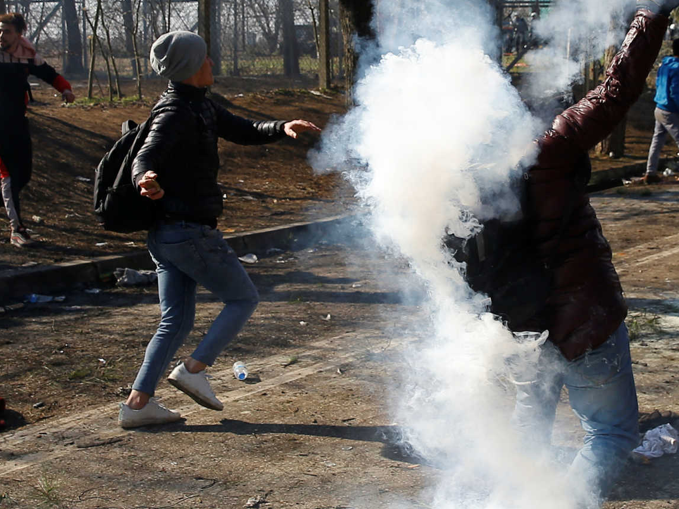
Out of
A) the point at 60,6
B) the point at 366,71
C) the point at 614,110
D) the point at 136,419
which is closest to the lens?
the point at 614,110

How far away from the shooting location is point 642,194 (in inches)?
560

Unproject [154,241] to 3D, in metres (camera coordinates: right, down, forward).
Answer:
(-0.89, -0.07, 4.92)

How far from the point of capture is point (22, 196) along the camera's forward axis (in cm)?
1086

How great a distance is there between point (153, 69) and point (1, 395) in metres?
2.02

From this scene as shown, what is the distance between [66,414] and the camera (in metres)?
5.38

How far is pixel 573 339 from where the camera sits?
3393 mm

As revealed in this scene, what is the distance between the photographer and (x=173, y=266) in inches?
194

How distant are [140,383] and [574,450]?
82.3 inches

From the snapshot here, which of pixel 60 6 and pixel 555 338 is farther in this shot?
pixel 60 6

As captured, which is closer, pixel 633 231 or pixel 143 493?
pixel 143 493

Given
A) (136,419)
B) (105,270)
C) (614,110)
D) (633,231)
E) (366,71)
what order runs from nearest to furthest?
(614,110), (366,71), (136,419), (105,270), (633,231)

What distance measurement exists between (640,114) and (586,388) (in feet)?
67.7

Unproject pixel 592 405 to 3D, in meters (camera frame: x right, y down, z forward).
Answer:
(0.86, 0.51, 3.54)

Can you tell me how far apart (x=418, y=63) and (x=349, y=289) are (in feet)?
16.6

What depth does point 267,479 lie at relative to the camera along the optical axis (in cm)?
445

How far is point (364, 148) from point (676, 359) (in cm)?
350

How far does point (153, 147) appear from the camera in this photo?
4.68m

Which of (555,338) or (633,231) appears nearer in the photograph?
(555,338)

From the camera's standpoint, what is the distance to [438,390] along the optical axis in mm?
3792

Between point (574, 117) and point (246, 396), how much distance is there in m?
2.92

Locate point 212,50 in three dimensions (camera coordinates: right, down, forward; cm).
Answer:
(-283, -456, 2238)

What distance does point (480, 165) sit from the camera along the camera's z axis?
337cm
